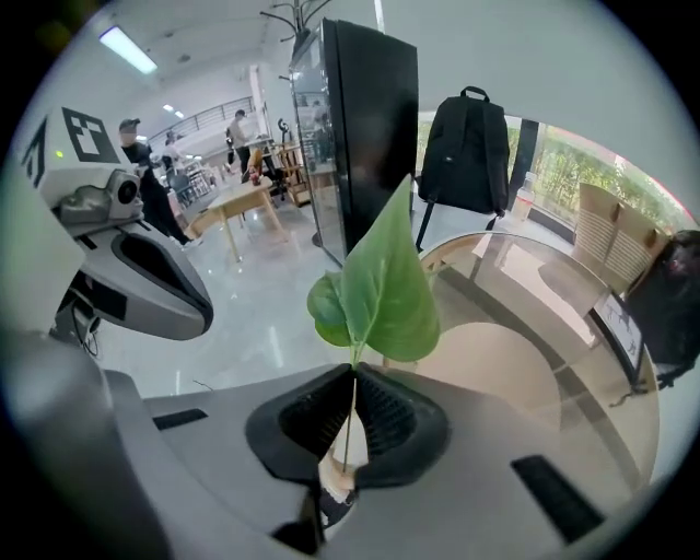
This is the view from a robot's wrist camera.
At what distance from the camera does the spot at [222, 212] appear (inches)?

about 38.6 inches

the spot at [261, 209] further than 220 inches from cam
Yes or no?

no

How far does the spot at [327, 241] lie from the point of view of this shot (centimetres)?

about 99.1 centimetres

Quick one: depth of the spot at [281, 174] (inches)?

about 93.7 inches

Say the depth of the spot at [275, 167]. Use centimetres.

about 235.9 centimetres

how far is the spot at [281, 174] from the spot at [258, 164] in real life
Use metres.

about 0.738 metres

